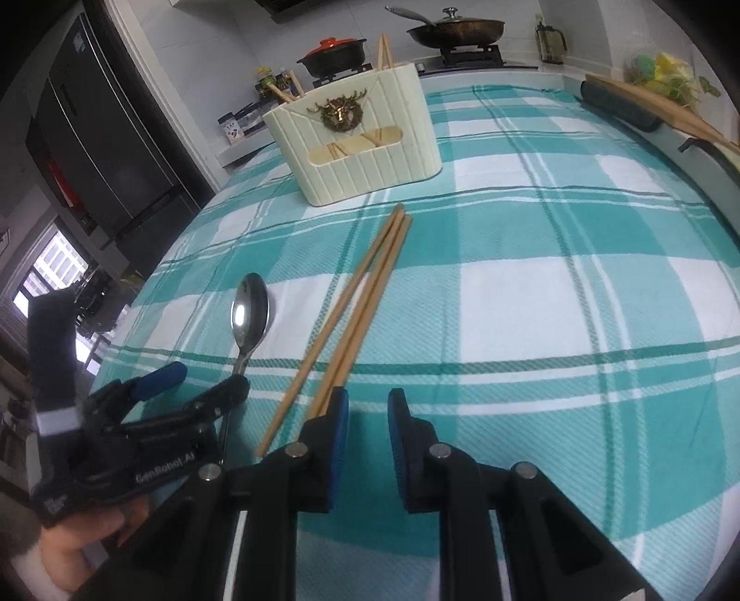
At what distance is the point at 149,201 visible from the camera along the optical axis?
2.710 ft

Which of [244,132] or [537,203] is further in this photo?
[244,132]

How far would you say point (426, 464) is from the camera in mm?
75

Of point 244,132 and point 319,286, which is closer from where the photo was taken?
point 319,286

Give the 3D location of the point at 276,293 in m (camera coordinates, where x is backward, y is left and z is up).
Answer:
(-0.229, 0.074, 0.022)

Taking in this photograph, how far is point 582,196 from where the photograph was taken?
180 millimetres

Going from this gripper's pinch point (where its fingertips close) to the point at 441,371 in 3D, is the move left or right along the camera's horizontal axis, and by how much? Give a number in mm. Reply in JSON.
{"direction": "right", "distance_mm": 38}

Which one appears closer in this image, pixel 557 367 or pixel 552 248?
pixel 557 367

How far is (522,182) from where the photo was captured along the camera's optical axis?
0.705 feet

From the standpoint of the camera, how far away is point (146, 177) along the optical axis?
727mm

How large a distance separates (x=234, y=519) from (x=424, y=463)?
0.060 metres

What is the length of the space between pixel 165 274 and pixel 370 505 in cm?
44.8

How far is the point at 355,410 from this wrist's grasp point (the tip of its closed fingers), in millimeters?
20

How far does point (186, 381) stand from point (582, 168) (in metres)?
0.437

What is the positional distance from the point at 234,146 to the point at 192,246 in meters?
0.518

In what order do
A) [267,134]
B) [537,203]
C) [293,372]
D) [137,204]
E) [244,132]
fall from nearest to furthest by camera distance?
[293,372] → [537,203] → [267,134] → [244,132] → [137,204]

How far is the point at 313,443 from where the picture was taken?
0.087 meters

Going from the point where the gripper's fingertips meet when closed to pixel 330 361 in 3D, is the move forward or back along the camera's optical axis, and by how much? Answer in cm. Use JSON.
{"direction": "forward", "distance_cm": 3.6}

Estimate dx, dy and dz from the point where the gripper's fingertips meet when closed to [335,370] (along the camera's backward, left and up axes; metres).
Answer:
(-0.031, 0.018, 0.007)

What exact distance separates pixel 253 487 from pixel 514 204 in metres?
0.250

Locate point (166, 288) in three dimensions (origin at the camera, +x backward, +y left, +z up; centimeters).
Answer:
(-34.0, 29.0, 4.5)

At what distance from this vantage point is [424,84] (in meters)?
0.488

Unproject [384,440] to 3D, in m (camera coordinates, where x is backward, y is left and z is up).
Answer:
(-0.130, -0.009, -0.059)

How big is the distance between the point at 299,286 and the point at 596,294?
21.4cm

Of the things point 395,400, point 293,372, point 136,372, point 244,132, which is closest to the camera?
point 395,400

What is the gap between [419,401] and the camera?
5.37 inches

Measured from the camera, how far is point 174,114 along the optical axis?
20.85 inches
